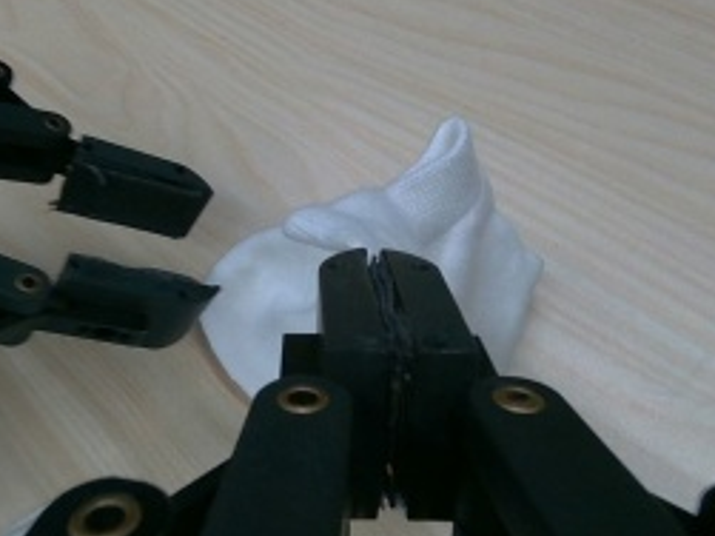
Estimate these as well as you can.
the spot at column 599, row 212 camera depth: 217 mm
the spot at column 343, row 169 camera depth: 234 mm
the spot at column 155, row 12 camera depth: 289 mm
the spot at column 542, row 426 camera depth: 66 mm
the spot at column 565, row 332 camera depth: 197 mm
the spot at column 320, row 409 camera depth: 67 mm
the spot at column 622, row 98 depth from viewpoint: 240 mm
measured distance the spot at column 599, row 212 to the spot at column 155, row 12: 219 mm
